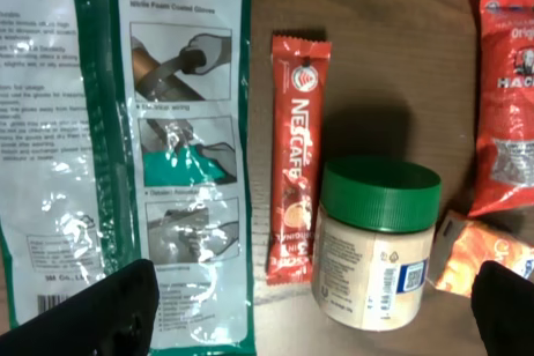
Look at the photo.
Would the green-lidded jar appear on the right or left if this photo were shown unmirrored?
right
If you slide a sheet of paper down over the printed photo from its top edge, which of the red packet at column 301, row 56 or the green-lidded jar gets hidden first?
the red packet
